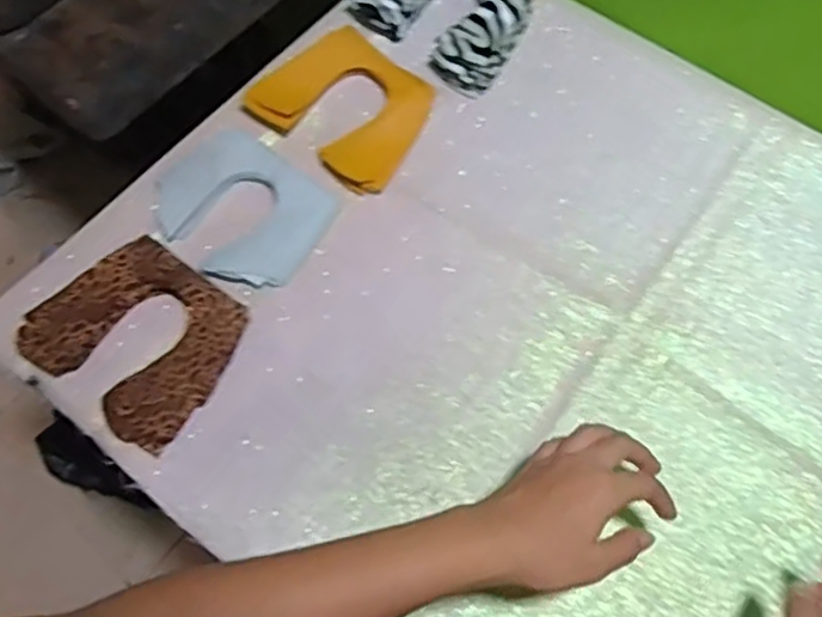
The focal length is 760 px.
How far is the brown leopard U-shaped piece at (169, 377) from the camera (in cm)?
61.4
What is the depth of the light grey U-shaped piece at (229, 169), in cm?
67.0
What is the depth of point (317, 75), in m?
0.710
